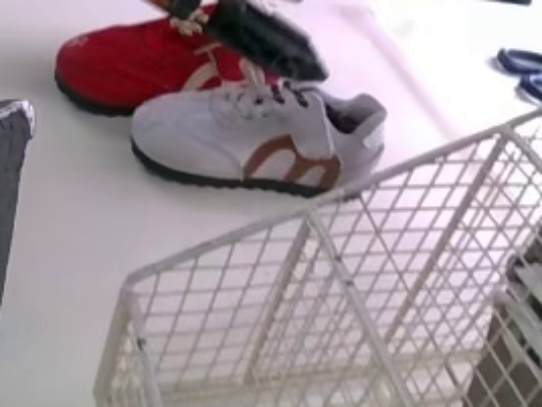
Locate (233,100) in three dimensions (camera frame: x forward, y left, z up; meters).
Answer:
(0.500, 0.025, 0.067)

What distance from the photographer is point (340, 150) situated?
50.6cm

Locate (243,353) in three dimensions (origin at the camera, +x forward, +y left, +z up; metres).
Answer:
(0.423, 0.015, -0.076)

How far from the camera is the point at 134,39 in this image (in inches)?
20.82

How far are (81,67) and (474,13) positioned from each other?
511 millimetres

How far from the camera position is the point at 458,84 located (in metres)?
0.728

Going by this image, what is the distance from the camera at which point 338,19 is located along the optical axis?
77.0 centimetres

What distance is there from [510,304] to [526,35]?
2.010ft

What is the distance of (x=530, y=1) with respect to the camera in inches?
38.93

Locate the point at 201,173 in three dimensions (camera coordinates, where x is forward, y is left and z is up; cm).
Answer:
(49.1, 4.4, 2.0)

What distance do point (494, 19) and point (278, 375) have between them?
23.97 inches

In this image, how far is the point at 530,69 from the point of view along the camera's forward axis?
30.36 inches

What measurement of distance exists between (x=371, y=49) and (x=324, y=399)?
42.4 centimetres

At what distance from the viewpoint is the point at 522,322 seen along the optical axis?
30.0 centimetres

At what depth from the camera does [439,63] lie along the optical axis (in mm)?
748

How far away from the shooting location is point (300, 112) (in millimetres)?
492
